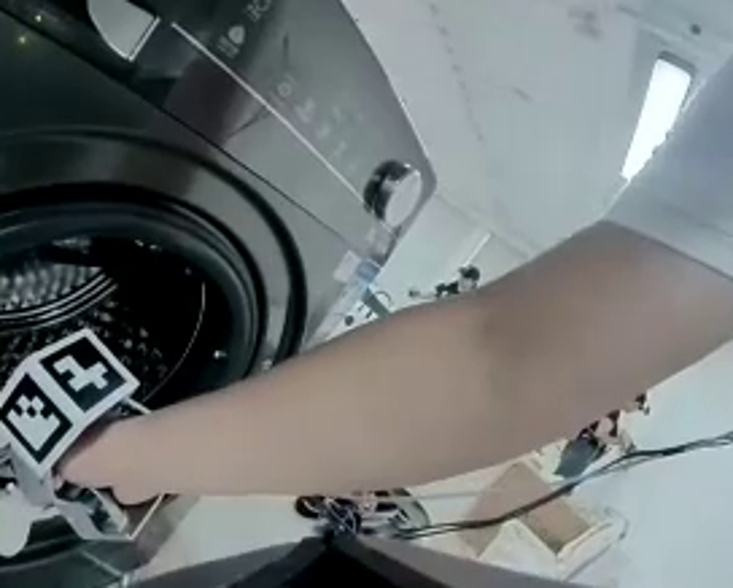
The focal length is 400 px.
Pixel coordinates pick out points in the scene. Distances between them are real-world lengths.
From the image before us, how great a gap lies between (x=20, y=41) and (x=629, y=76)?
2885 mm

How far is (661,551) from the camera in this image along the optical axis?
154.7 cm

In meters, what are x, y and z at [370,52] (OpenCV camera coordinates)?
(0.006, -0.186, 0.294)

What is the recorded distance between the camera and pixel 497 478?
7.636 ft

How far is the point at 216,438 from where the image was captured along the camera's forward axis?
0.755 feet

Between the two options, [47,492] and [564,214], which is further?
[564,214]

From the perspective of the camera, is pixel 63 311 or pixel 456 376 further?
pixel 63 311

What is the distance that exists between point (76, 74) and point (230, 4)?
0.092m

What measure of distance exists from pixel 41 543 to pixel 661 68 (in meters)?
2.481

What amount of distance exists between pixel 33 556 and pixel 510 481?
246.8 cm

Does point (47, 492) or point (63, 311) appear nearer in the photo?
point (47, 492)

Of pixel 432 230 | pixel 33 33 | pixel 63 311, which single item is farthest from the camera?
pixel 432 230

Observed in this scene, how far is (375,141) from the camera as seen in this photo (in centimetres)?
36.0

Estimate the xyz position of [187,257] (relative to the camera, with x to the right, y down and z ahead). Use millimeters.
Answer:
(-136, -30, 292)

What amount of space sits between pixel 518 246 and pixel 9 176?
5.946 meters

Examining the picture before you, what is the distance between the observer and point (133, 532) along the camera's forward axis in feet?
0.884

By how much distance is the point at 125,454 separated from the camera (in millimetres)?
241

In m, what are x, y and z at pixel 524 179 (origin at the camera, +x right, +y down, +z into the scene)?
(1.711, -1.250, 4.300)

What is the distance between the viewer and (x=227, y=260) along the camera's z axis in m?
0.320

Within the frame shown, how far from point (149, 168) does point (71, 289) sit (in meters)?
0.571

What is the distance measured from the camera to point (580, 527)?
6.495ft

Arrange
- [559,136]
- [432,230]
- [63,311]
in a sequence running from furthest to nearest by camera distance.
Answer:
1. [432,230]
2. [559,136]
3. [63,311]

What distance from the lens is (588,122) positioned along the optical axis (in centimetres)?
282.4
